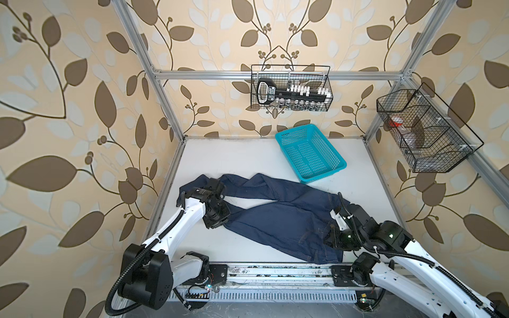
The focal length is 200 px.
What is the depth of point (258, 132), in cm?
124.1
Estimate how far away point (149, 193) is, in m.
0.947
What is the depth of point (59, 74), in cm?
52.8
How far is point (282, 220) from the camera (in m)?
0.864
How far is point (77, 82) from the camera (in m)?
0.585
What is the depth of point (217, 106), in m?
1.089
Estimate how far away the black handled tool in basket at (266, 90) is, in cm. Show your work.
Edges: (266, 77), (266, 104)
Real span ≈ 11.8 cm
Apparent span = 104 − 77 = 27 px
Depth = focal length × real span / apparent span = 200 × 11.8 / 27 = 87.4 cm
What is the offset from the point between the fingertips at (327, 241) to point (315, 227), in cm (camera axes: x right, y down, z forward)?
-2.5, -3.1, 6.0
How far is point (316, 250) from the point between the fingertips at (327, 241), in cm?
8.1
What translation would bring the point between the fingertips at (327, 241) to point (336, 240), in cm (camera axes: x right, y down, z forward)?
-0.4, -4.8, -9.9
